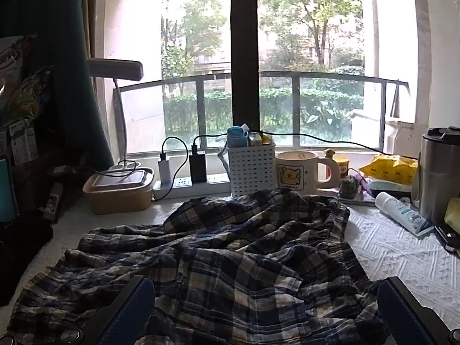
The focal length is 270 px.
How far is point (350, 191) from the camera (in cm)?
50.8
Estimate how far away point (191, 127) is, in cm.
206.1
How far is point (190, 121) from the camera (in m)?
2.04
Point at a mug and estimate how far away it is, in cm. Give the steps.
Pixel: (296, 166)
Edge pixels: (277, 173), (339, 171)
Apparent span = √((339 - 277)² + (173 - 171)²) = 62 px
True span ≈ 13.7 cm
Depth = focal length · true span / apparent span = 270 · 13.7 / 62 = 59.7 cm
